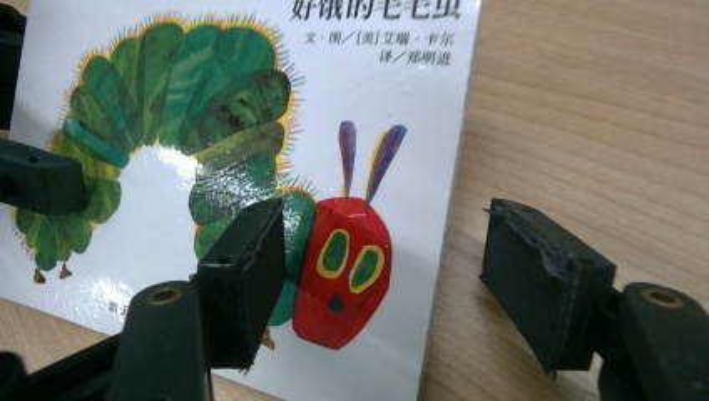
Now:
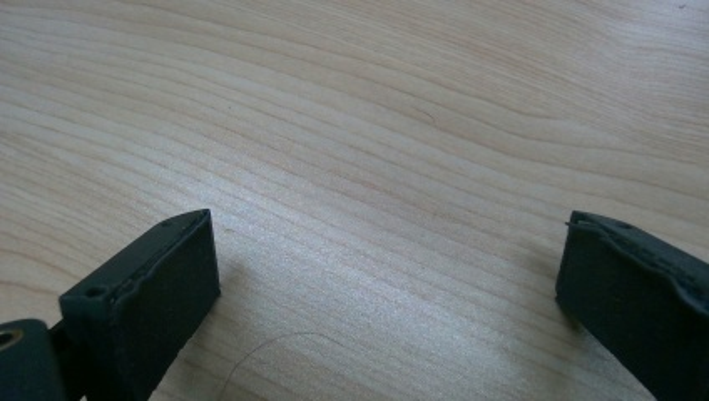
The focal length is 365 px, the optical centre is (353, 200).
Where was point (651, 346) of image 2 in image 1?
on the gripper
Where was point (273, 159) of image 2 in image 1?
[629, 257]
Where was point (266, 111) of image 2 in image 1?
[607, 196]
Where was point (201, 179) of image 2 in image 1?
hidden
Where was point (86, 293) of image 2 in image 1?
on the gripper
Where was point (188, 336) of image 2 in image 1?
on the gripper
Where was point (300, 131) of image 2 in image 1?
[655, 223]
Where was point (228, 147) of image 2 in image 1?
hidden
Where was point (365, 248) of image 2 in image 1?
out of view
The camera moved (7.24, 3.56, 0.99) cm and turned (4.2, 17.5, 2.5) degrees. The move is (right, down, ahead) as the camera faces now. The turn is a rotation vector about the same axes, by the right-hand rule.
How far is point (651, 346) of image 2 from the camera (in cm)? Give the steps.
Same point in image 1: it moves with the camera, so can't triangulate
Estimated depth: about 6.2 cm
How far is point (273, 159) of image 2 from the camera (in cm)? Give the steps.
Same point in image 1: (629, 257)
Lens distortion: small
With the camera's turn undone = (629, 257) rotated by (-4.2, -17.5, -2.5) degrees = (487, 266)
Shift in x = 487 - 273 = 214 px
Pixels from centre = 487 - 353 = 134 px
Depth = (focal length * move right - pixels from centre * move ahead) / shift = (365 * 7.24 - 134 * 0.99) / 214 = (2642.6 - 132.66) / 214 = 2509.94 / 214 = 11.7 cm
